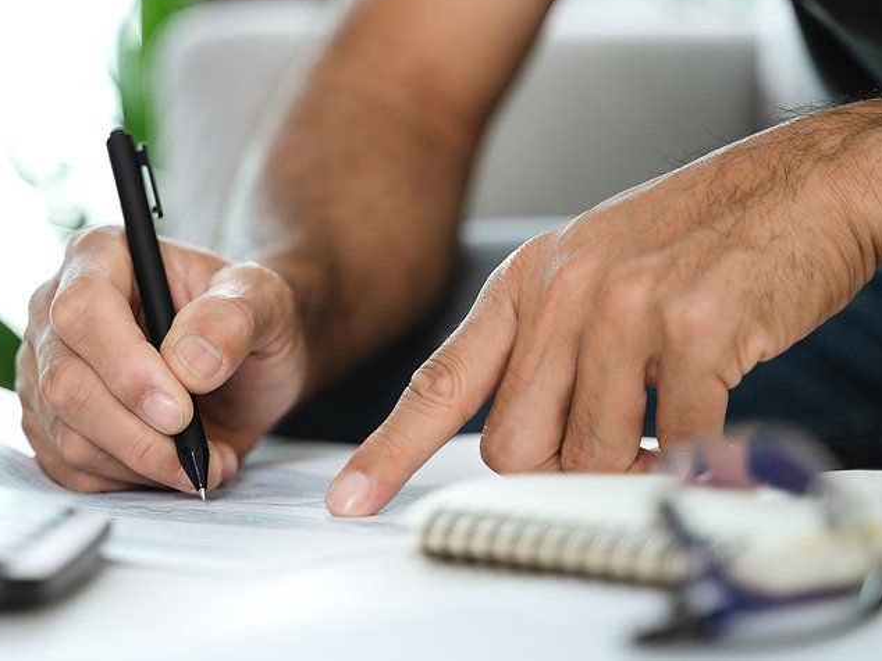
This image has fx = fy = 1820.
Range to the black pen at pixel (153,281)? A rough figure will do. Answer in a sentence.
The range from the camera to the black pen at pixel (153,281) is 29 in.
Camera-wise, the spiral notebook at pixel (637,530) or the white chair at pixel (548,120), which is closer? Answer in a sentence.
Between the white chair at pixel (548,120) and the spiral notebook at pixel (637,530), the nearer to the camera turns out to be the spiral notebook.
Estimate, in the real 3D scene, the distance from the white chair at pixel (548,120) to the spiral notebook at pixel (637,530). A rough figure will do. Answer in a sentence.
Between the white chair at pixel (548,120) and the spiral notebook at pixel (637,530), the distance is 40 in.
